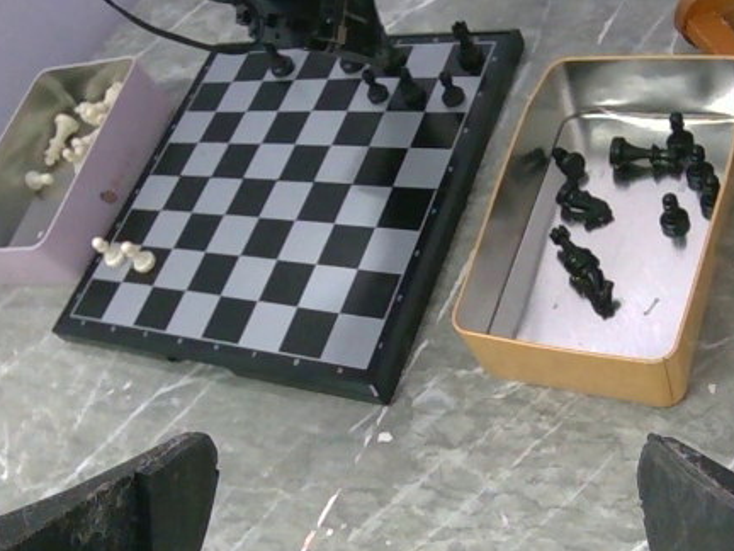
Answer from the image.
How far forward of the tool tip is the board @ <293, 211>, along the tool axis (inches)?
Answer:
12.6 inches
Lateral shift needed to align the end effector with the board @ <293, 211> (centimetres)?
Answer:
10.5 centimetres to the left
